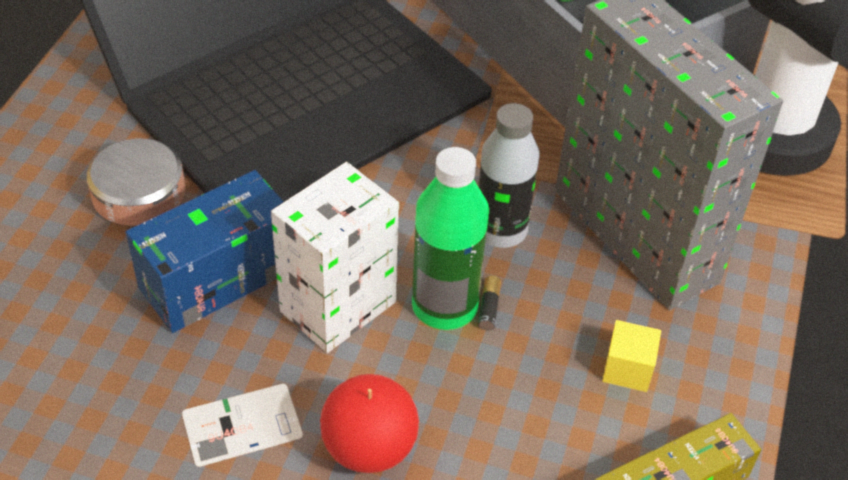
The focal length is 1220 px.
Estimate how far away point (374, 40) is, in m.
1.264
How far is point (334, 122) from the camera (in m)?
1.182
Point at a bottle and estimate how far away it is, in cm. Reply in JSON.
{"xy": [449, 243], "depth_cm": 95.2}
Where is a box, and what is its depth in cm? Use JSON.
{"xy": [336, 255], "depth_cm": 93.5}
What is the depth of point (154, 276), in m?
0.984
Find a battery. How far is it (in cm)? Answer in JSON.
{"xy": [489, 303], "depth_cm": 103.9}
